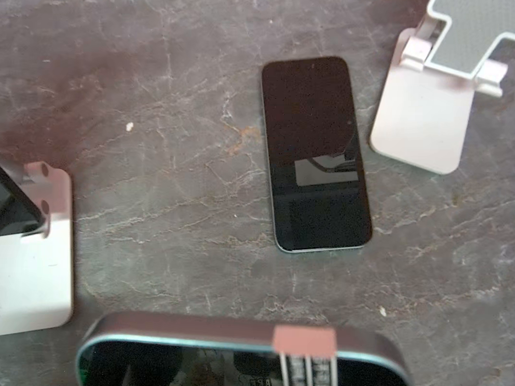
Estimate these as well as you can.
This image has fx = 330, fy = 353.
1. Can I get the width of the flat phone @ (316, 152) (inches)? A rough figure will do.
3 in
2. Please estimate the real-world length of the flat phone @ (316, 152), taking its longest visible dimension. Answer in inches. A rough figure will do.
6 in
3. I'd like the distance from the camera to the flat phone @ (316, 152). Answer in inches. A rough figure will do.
10 in
